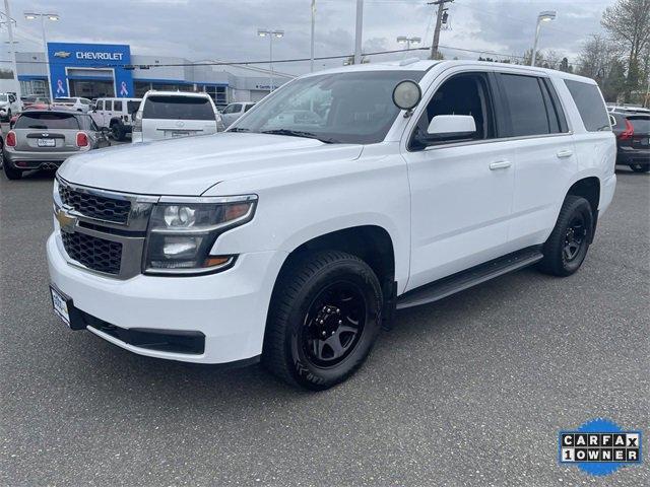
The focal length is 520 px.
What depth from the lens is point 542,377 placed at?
3.36 meters

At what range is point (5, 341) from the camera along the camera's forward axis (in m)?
3.69

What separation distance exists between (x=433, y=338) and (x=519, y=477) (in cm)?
152

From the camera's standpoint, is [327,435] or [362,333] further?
[362,333]

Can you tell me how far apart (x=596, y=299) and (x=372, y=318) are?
266 cm

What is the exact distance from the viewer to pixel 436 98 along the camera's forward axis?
143 inches

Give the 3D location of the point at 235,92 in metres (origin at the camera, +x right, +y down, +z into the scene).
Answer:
(-11.04, -18.52, 64.38)

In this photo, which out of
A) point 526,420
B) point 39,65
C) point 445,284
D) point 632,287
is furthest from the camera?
point 39,65

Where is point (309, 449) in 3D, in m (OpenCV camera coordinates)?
(-0.08, 1.03, 2.62)

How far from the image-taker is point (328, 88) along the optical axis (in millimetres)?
4059

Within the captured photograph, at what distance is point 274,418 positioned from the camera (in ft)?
9.47

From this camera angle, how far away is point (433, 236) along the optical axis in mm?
3521

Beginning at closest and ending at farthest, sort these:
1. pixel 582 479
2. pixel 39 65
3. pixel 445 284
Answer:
1. pixel 582 479
2. pixel 445 284
3. pixel 39 65

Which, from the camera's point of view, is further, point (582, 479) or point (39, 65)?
point (39, 65)

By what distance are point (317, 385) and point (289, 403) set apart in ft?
0.62

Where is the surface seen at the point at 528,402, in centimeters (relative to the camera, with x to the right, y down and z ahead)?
(119, 93, 307)

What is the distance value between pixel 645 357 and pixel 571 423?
1.24 metres

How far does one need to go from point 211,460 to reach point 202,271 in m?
0.92

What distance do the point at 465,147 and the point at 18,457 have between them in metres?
3.25

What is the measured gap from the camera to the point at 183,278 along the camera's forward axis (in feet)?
8.18

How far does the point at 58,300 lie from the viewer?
9.86ft

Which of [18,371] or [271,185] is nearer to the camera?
[271,185]

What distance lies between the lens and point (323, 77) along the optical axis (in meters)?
4.30
